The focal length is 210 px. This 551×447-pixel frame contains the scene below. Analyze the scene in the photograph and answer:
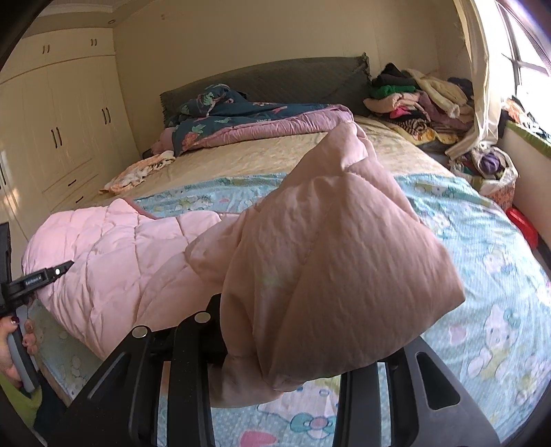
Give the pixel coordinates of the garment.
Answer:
(114,261)

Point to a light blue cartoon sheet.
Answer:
[482,275]

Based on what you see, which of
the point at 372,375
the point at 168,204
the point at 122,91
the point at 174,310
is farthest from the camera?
the point at 122,91

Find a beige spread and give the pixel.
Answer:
(262, 151)

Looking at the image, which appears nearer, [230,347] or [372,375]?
[372,375]

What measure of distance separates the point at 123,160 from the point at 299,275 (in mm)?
2979

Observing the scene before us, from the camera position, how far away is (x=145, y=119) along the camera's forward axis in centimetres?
210.2

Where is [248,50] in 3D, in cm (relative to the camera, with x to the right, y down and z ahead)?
(-26.9, -179.9, 160.8)

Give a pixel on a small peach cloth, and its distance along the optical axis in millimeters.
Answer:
(138, 172), 1040 millimeters

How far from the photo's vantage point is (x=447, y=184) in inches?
17.25

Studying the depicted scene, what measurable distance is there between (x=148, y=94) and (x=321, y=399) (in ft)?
9.751

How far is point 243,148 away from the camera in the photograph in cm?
107.2

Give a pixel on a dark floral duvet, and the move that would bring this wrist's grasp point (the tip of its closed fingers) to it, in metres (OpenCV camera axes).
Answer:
(241, 117), offset (-0.213, -0.738, 1.104)

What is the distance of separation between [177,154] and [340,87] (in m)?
1.502

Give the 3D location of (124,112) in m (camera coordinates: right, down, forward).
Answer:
(-2.012, -1.527, 2.005)

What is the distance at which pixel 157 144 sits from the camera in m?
1.558

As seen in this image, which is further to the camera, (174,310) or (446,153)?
(446,153)

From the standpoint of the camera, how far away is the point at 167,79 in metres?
1.793

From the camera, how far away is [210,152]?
114.9 cm

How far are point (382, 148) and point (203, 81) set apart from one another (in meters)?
1.931

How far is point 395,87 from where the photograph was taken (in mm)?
1160

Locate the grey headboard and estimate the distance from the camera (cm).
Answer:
[282, 79], 161.0 cm

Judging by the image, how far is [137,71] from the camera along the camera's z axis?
1.699 metres
